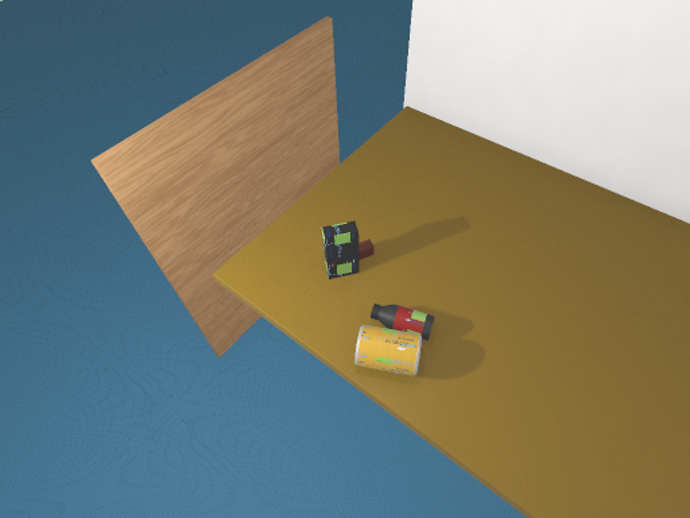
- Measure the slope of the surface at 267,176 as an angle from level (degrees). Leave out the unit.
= 90
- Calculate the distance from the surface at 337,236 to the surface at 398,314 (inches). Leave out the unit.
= 7.3
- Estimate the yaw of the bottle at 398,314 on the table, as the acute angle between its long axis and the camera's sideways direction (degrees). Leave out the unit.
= 20
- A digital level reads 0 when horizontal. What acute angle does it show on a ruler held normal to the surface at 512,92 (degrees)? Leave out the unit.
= 0
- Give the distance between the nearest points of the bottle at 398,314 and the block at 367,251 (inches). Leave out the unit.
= 5.1
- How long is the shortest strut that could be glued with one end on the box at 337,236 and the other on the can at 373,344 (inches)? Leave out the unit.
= 5.7
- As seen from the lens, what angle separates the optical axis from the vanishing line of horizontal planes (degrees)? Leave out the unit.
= 54
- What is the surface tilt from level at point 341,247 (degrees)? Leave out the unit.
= 90
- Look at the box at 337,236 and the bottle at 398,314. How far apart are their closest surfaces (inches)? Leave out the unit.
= 3.8
